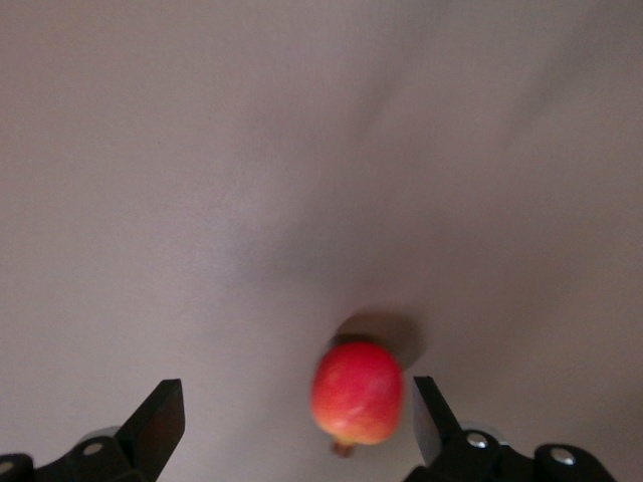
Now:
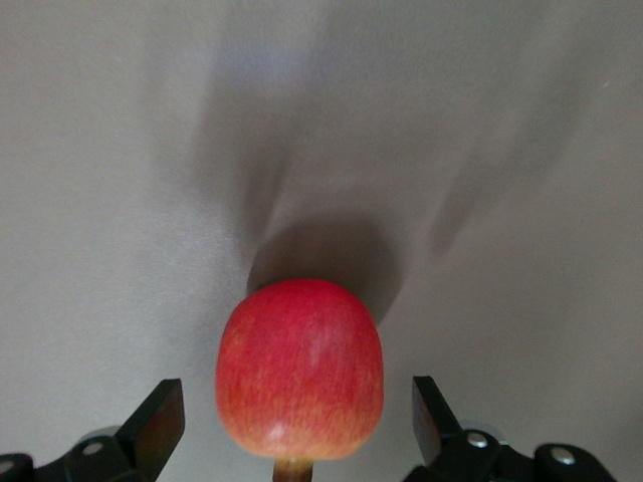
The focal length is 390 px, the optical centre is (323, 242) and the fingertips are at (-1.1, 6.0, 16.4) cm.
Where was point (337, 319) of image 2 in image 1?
[384, 376]
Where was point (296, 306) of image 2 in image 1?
[366, 365]
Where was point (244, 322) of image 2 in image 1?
[338, 366]
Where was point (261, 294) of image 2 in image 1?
[347, 352]
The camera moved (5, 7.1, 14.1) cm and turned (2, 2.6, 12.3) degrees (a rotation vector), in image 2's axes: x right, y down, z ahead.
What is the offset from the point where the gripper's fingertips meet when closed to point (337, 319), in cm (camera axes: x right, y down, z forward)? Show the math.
In image 1: (384, 376)
Lens distortion: small
With the camera's turn undone = (384, 376) rotated by (-2, -2.6, -12.3) degrees = (395, 376)
Shift in x = 395 - 337 = 58 px
Pixels from centre = 395 - 323 = 72 px
Depth = (focal length * move right - pixels from centre * move ahead) / shift = (390 * 5 - 72 * 14.1) / 58 = (1950 - 1015.2) / 58 = 934.8 / 58 = 16.1 cm
Right of the camera = (x - centre x) * depth / focal length = (337 - 323) * 16.1 / 390 = 0.6 cm
Down from the camera = (y - centre y) * depth / focal length = (319 - 242) * 16.1 / 390 = 3.2 cm
From the fingertips = (right, down, depth) - fingertips = (0.6, 3.2, 16.1) - (-1.1, 6.0, 16.4) = (1.7, -2.8, -0.3) cm
Would the fingertips close on that exact spot? no
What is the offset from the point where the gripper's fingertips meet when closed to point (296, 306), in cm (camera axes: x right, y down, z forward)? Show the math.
In image 1: (366, 365)
Lens distortion: small
With the camera's turn undone = (366, 365) rotated by (-2, -2.6, -12.3) degrees = (375, 369)
Shift in x = 375 - 296 = 79 px
Pixels from centre = 375 - 323 = 52 px
Depth = (focal length * move right - pixels from centre * move ahead) / shift = (390 * 5 - 52 * 14.1) / 79 = (1950 - 733.2) / 79 = 1216.8 / 79 = 15.4 cm
Right of the camera = (x - centre x) * depth / focal length = (296 - 323) * 15.4 / 390 = -1.1 cm
Down from the camera = (y - centre y) * depth / focal length = (306 - 242) * 15.4 / 390 = 2.5 cm
From the fingertips = (right, down, depth) - fingertips = (-1.1, 2.5, 15.4) - (-1.1, 6.0, 16.4) = (0.0, -3.5, -1.0) cm
Would the fingertips close on that exact spot? no
